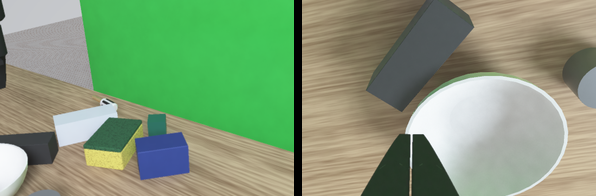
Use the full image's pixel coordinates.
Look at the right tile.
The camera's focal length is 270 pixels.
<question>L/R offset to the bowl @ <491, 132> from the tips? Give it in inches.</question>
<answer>Seen from the wrist camera, the bowl @ <491, 132> is offset from the fingertips by 3 in to the right.</answer>
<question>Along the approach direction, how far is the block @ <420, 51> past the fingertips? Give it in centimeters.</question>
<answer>The axial distance from the jaws to the block @ <420, 51> is 9 cm.</answer>
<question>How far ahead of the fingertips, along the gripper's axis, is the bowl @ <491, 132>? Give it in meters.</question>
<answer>Measured along the approach axis, the fingertips are short of the bowl @ <491, 132> by 0.12 m.</answer>
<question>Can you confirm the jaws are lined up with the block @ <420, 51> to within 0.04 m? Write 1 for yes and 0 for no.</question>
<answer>1</answer>
